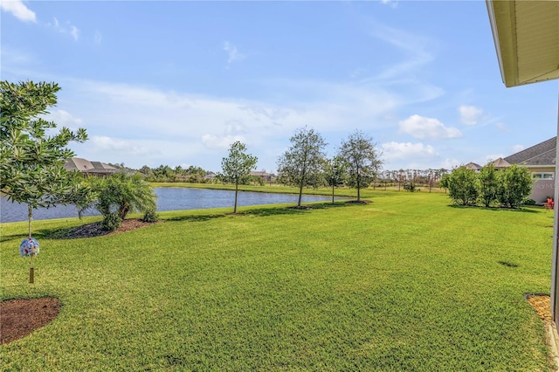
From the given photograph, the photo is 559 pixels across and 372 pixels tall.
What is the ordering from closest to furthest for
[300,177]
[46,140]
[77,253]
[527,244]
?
[46,140] → [77,253] → [527,244] → [300,177]

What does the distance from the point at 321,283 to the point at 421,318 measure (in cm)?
170

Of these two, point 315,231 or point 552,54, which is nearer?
point 552,54

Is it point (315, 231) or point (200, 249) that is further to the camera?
point (315, 231)

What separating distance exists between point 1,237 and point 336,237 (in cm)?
1016

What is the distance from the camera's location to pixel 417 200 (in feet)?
80.5

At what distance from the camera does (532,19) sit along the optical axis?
219cm

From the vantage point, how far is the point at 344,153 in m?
22.5

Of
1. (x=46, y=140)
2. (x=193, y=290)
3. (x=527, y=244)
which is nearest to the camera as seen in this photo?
(x=46, y=140)

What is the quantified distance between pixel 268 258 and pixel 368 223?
6.36 metres

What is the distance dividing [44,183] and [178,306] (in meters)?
2.37

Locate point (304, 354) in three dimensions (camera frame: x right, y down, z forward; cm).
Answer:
(27, 185, 294)

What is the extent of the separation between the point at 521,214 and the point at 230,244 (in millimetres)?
16785

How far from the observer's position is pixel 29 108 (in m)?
3.18

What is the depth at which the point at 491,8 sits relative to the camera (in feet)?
6.23

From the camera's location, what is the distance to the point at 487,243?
8180mm

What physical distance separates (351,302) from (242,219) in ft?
27.2

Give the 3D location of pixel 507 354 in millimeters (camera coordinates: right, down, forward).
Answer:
(2514, 1868, 2951)

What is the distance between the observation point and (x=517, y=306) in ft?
13.4

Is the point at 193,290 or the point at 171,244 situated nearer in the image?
the point at 193,290

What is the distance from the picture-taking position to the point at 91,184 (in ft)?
12.9

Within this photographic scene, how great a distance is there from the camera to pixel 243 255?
667 cm

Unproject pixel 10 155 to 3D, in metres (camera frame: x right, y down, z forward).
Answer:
(-2.59, -0.30, 2.57)
